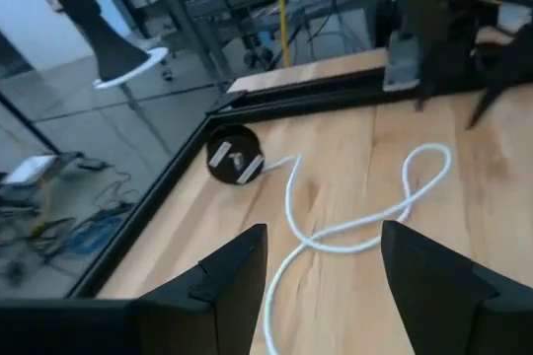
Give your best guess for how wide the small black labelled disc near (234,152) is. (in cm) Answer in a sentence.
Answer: The width of the small black labelled disc near (234,152) is 6.2 centimeters.
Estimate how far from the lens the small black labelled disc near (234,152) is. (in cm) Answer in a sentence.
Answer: The depth of the small black labelled disc near (234,152) is 37.0 centimeters.
